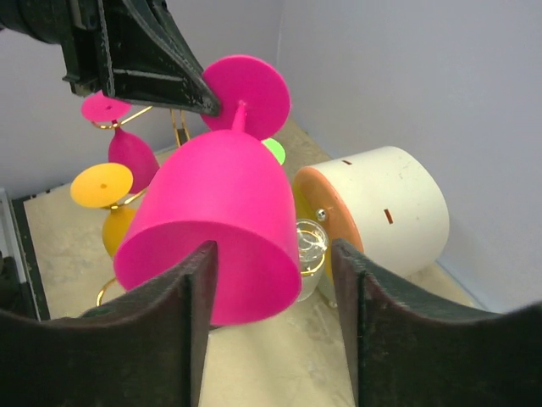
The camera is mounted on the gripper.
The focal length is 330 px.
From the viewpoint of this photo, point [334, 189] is 482 mm away.
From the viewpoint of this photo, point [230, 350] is 580 mm away.
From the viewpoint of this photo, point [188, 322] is 96 mm away.
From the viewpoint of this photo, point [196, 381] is 103 mm away.
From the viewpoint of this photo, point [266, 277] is 153 mm away.
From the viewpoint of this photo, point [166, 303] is 80 mm away.
